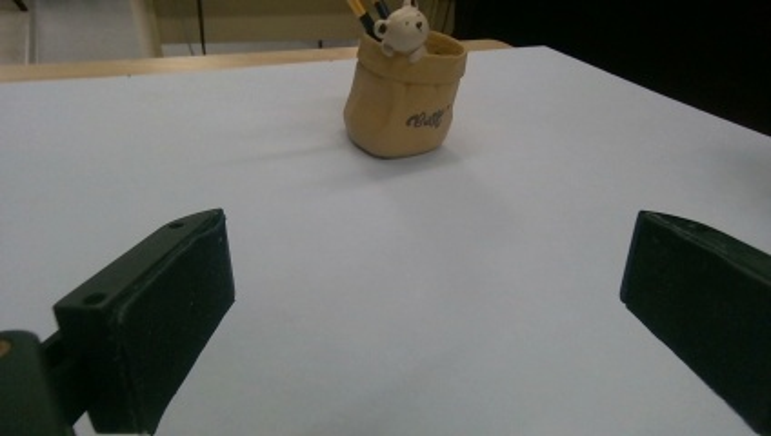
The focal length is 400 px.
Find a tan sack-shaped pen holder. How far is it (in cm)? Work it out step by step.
Location: (397, 113)
Opposite edges: (354, 82), (451, 105)
Size in pixels = √((451 − 354)² + (105 − 82)²) = 100 px
Real size ≈ 7.2 cm
Depth = focal length × real size / size in pixels = 400 × 7.2 / 100 = 28.8 cm
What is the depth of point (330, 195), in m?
0.25
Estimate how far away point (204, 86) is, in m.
0.35
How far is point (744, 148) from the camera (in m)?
0.42
